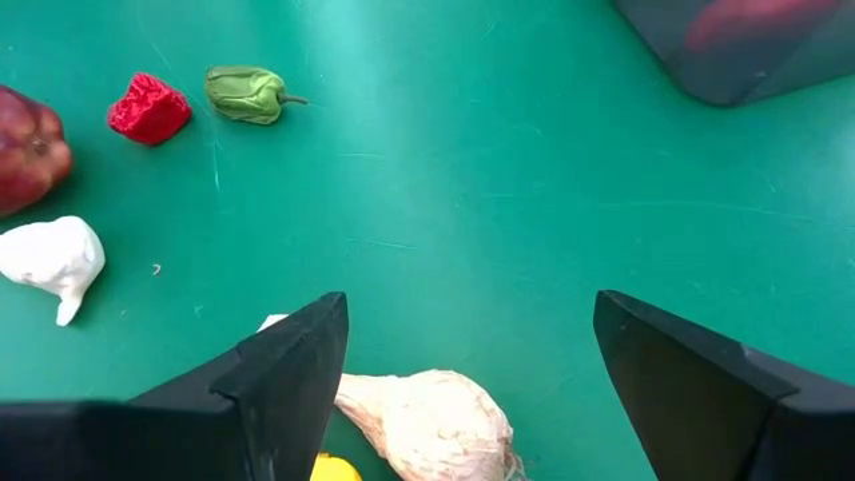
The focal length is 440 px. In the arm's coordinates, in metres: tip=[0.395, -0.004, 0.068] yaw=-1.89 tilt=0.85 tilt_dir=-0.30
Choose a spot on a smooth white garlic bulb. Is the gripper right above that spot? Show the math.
Smooth white garlic bulb: pixel (51, 251)
Where the gripper would land: (457, 378)
Offset right in the picture: about -0.163 m
Offset up in the picture: about 0.043 m
Picture right, in the arm's axes = (cos(yaw), sin(yaw)) = (cos(-1.89), sin(-1.89)) = (-0.314, -0.949)
Picture up, in the arm's axes = (-sin(yaw), cos(yaw)) = (0.949, -0.314)
Move = offset right * picture right + offset up * picture up = -0.163 * (-0.314, -0.949) + 0.043 * (0.949, -0.314) = (0.092, 0.141) m
Goal = tip + move = (0.395, -0.004) + (0.092, 0.141) = (0.487, 0.137) m
Distance to move = sqrt(0.092^2 + 0.141^2) = 0.168 m
Lined up (within 0.02 m)? 0.168 >= 0.02, so no
